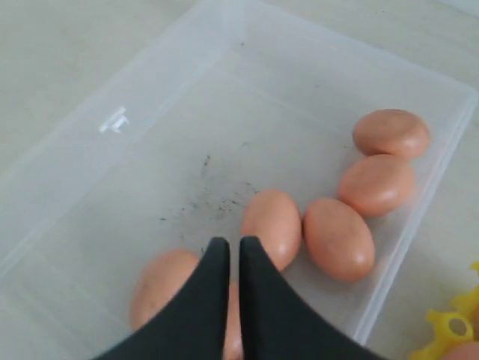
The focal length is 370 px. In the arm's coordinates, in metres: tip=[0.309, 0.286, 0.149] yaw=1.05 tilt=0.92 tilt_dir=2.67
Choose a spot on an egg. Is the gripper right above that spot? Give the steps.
Egg: pixel (273, 223)
Where the gripper would land: (247, 334)
Error right in the image ≈ 0.019 m
Error up in the image ≈ 0.060 m
Image right, in the arm's axes = (cos(yaw), sin(yaw)) = (cos(1.05), sin(1.05)) = (0.498, 0.867)
Image up, in the arm's axes = (-sin(yaw), cos(yaw)) = (-0.867, 0.498)
Move = error right * image right + error up * image up = 0.019 * (0.498, 0.867) + 0.060 * (-0.867, 0.498) = (-0.043, 0.046) m
Target = tip + move = (0.309, 0.286) + (-0.043, 0.046) = (0.266, 0.332) m
Length of the move = sqrt((-0.043)^2 + 0.046^2) = 0.063 m
Lined up (within 0.02 m)? 0.063 >= 0.02, so no
